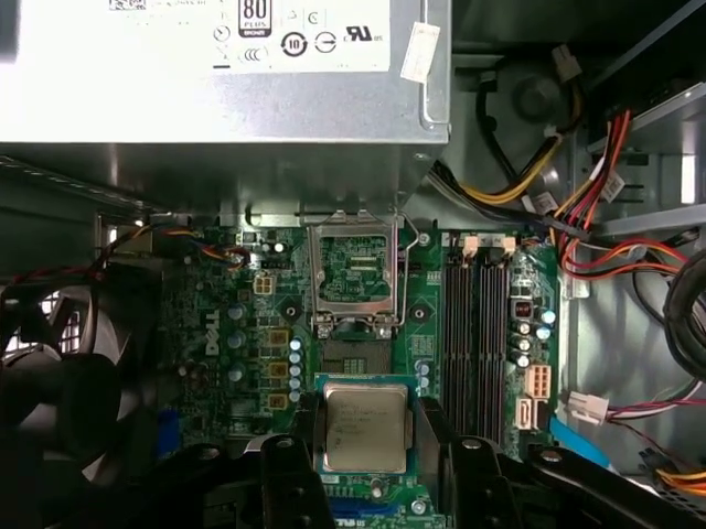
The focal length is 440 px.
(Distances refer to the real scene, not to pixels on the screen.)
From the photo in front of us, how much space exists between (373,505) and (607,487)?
18.6 centimetres

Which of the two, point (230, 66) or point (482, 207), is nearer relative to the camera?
point (230, 66)

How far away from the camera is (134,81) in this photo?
0.376 feet

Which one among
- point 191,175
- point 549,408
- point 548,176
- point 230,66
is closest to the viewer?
point 230,66

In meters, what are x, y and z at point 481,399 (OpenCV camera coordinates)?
(0.075, 0.073, 0.250)

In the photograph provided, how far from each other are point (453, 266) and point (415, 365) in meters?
0.062

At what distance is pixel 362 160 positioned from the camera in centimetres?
13.3

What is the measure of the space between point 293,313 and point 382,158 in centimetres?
14.5

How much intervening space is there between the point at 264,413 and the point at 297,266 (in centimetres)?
8.9

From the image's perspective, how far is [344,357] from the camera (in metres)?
0.254

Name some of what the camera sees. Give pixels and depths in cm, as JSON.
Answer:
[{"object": "fan", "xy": [55, 376], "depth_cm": 14.9}, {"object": "socket", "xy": [355, 357], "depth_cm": 25.4}, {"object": "power supply", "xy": [222, 89], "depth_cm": 11.4}, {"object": "motherboard", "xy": [255, 332], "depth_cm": 25.7}, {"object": "cpu", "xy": [364, 428], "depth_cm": 15.9}]

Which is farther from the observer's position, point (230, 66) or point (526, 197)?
point (526, 197)

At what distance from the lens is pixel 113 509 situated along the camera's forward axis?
0.258 feet

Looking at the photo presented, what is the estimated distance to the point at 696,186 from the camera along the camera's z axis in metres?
0.258

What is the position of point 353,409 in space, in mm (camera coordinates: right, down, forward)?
(1, 50, 159)

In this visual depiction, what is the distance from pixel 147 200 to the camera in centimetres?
21.3

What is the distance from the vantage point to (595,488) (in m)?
0.091

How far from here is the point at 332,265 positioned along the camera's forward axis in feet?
0.839
